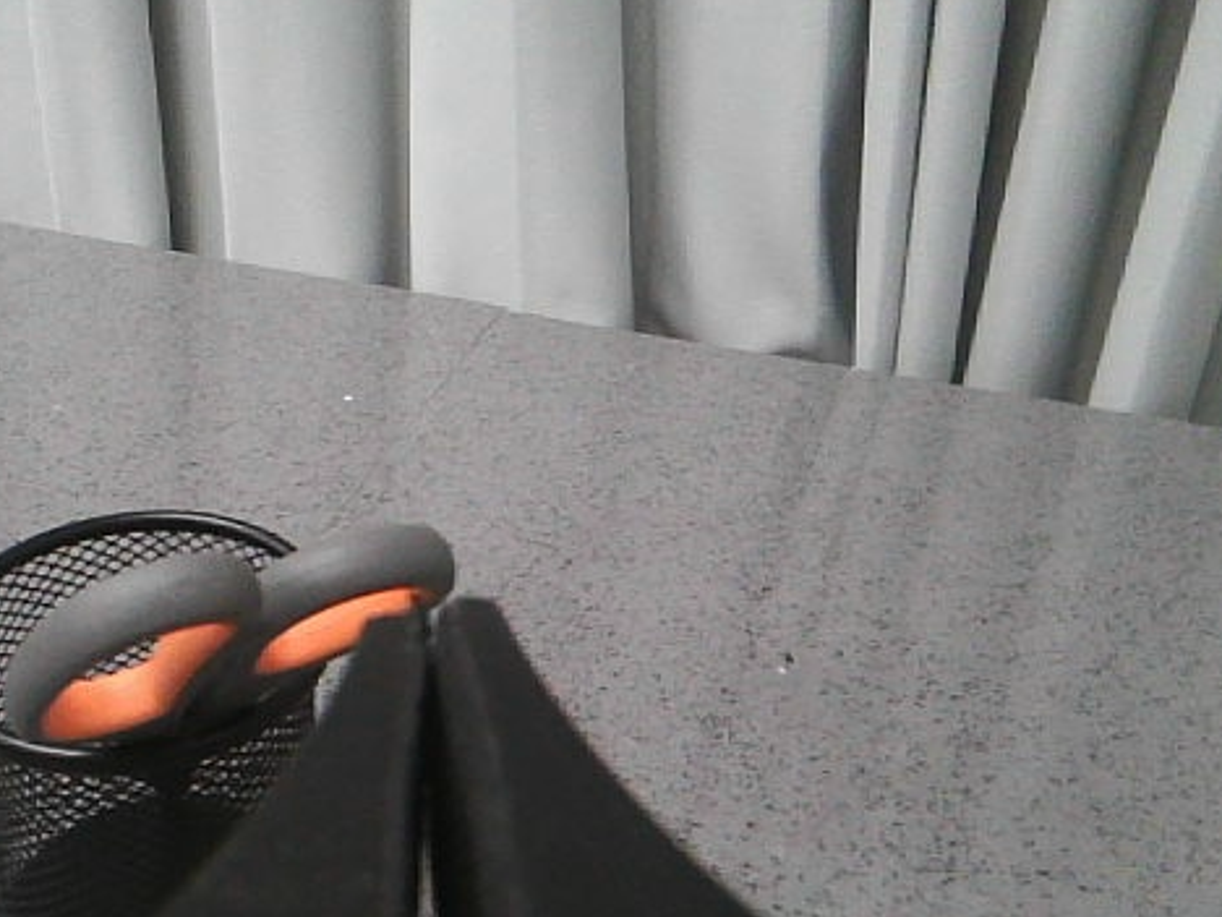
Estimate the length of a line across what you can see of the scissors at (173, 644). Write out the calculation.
Physical size ≈ 7.4 cm
Endpoints: (4, 675), (446, 595)
Size in pixels = √((446 - 4)² + (675 - 595)²) = 449 px
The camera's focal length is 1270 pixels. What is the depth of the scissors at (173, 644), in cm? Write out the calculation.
Depth = focal length × physical size / size in pixels = 1270 × 7.4 / 449 = 20.9 cm
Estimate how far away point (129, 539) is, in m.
0.329
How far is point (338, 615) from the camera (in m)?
0.222
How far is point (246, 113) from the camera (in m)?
0.728
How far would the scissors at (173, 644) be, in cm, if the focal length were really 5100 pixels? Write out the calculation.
Depth = focal length × physical size / size in pixels = 5100 × 7.4 / 449 = 84.1 cm
